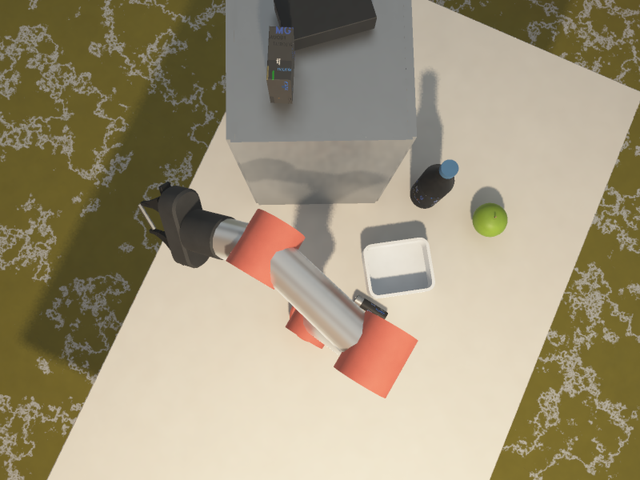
* **camera-to-battery located at <370, 306> distance:** 122 centimetres
* **camera proximity the tray located at <398, 268> vs the box located at <281, 64>:** the box
* **greater camera distance (point <87, 53>, the bottle located at <434, 184>):** point <87, 53>
* **which nearer point <293, 111> or point <174, 26>:** point <293, 111>
* **farthest of point <116, 190> and point <540, 125>:** point <116, 190>
* **point <28, 378> camera distance:** 197 centimetres
